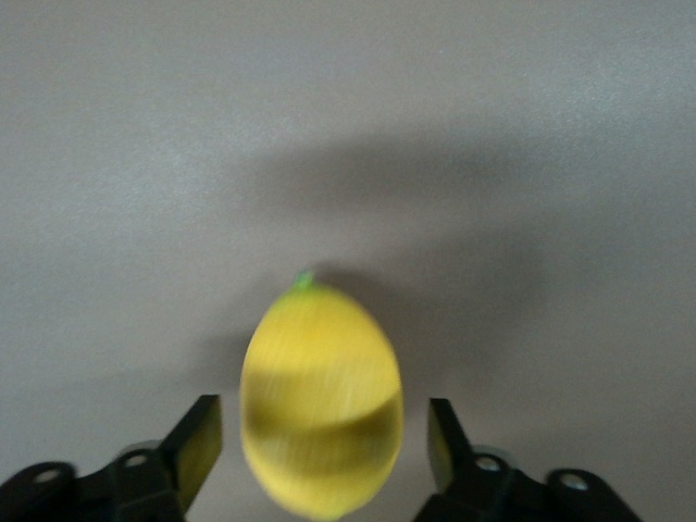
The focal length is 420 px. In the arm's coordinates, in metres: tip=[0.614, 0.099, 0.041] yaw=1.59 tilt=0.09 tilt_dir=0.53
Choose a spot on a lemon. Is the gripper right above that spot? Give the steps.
Lemon: at (322, 397)
Going straight down, the gripper lands at: (324, 425)
Error right in the picture ≈ -0.001 m
Error up in the picture ≈ 0.021 m
Picture right, in the arm's axes = (cos(yaw), sin(yaw)) = (cos(1.59), sin(1.59)) = (-0.019, 1.000)
Picture up, in the arm's axes = (-sin(yaw), cos(yaw)) = (-1.000, -0.019)
Move = error right * picture right + error up * picture up = -0.001 * (-0.019, 1.000) + 0.021 * (-1.000, -0.019) = (-0.021, -0.001) m
Goal = tip + move = (0.614, 0.099) + (-0.021, -0.001) = (0.593, 0.098) m
Distance to move = sqrt((-0.021)^2 + (-0.001)^2) = 0.021 m
Lined up (within 0.02 m)? 0.021 >= 0.02, so no
